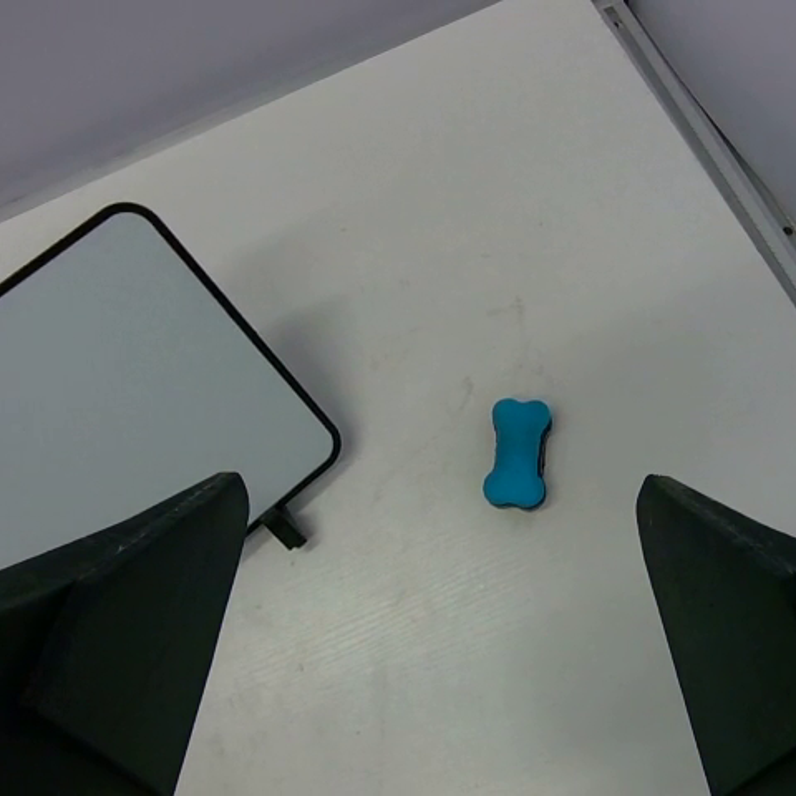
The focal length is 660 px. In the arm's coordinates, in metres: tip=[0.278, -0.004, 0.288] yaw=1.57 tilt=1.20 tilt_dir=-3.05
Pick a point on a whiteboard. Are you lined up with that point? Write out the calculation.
Whiteboard: pixel (103, 382)
Where the gripper would land if lowered vertically: (528, 566)
Error right in the image ~ -0.246 m
Error up in the image ~ 0.103 m
Image right, in the arm's axes = (cos(yaw), sin(yaw)) = (cos(1.57), sin(1.57)) = (0.001, 1.000)
Image up, in the arm's axes = (-sin(yaw), cos(yaw)) = (-1.000, 0.001)
Move = error right * image right + error up * image up = -0.246 * (0.001, 1.000) + 0.103 * (-1.000, 0.001) = (-0.103, -0.246) m
New position = tip + move = (0.278, -0.004) + (-0.103, -0.246) = (0.175, -0.250) m
Length of the move = sqrt((-0.103)**2 + (-0.246)**2) = 0.267 m
Lined up (within 0.02 m)? 0.267 >= 0.02, so no
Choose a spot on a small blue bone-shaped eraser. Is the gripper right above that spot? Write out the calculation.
Small blue bone-shaped eraser: pixel (519, 422)
Where the gripper would land if lowered vertically: (528, 566)
Error right in the image ~ 0.000 m
Error up in the image ~ 0.091 m
Image right, in the arm's axes = (cos(yaw), sin(yaw)) = (cos(1.57), sin(1.57)) = (0.001, 1.000)
Image up, in the arm's axes = (-sin(yaw), cos(yaw)) = (-1.000, 0.001)
Move = error right * image right + error up * image up = 0.000 * (0.001, 1.000) + 0.091 * (-1.000, 0.001) = (-0.091, 0.000) m
New position = tip + move = (0.278, -0.004) + (-0.091, 0.000) = (0.187, -0.004) m
Length of the move = sqrt((-0.091)**2 + 0.000**2) = 0.091 m
Lined up (within 0.02 m)? 0.091 >= 0.02, so no
